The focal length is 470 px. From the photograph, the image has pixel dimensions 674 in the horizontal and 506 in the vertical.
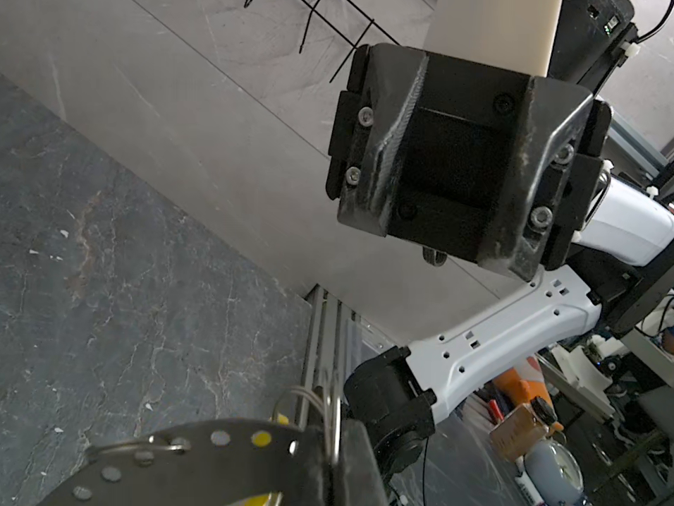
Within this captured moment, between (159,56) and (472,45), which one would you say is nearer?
(472,45)

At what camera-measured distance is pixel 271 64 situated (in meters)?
0.664

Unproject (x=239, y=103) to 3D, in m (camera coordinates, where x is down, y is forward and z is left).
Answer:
(-0.214, 0.692, 0.148)

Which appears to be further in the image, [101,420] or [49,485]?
[101,420]

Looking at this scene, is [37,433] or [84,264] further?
[84,264]

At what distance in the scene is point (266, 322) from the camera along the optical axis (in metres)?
0.657

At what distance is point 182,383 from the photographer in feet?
1.624

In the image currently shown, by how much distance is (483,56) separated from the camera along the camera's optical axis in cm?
18.0

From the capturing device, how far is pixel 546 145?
0.490 feet

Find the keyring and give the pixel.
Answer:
(127,489)

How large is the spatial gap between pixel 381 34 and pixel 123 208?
41.4cm

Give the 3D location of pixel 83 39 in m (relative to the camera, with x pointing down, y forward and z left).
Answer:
(-0.297, 0.664, 0.375)

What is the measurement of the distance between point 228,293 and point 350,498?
583 millimetres

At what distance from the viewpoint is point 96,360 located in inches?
17.54

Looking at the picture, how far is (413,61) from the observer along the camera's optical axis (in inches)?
6.46

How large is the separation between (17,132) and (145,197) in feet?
0.556

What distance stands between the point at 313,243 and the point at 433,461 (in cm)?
34.2

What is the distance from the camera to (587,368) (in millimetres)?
1303
